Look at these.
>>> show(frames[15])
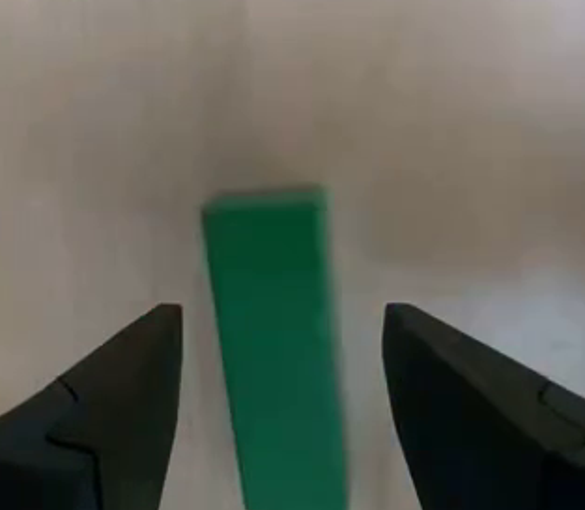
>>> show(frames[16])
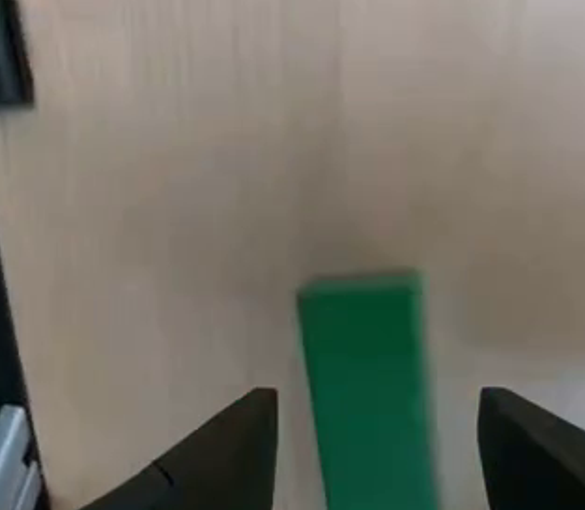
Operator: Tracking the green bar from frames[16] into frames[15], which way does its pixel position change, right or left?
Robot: Left
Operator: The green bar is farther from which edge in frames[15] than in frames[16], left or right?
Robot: Right
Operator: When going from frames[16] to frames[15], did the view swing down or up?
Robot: Down
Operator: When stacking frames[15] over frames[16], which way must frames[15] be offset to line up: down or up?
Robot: Down
